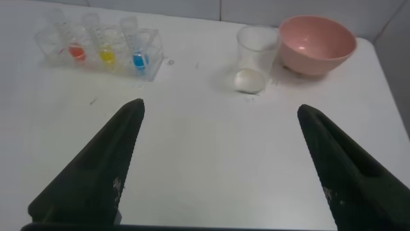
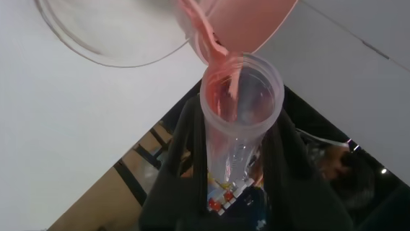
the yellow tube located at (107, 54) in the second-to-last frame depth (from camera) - 16.6 in
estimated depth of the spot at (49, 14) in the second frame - 6.6 in
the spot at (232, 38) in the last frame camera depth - 10.3 in
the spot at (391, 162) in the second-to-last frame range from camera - 13.2 in
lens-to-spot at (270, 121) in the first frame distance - 15.0 in
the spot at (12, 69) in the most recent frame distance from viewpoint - 7.0 in
